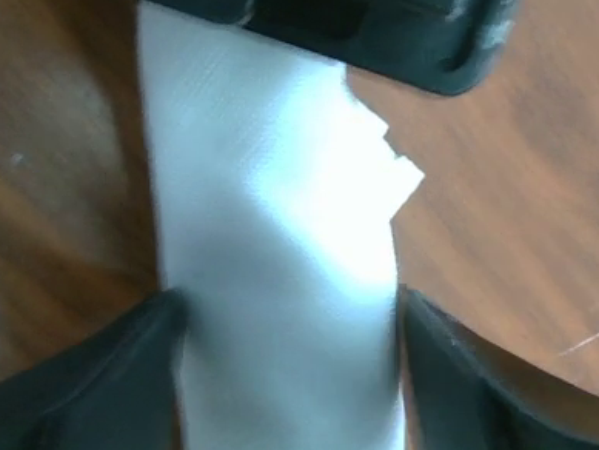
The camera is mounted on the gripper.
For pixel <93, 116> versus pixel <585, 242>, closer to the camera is pixel <93, 116>.
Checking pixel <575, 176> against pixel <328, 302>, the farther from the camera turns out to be pixel <575, 176>.
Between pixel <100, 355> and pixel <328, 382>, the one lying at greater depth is pixel <328, 382>.
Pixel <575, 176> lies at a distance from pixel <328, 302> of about 12.4cm.
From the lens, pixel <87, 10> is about 14.3cm away.
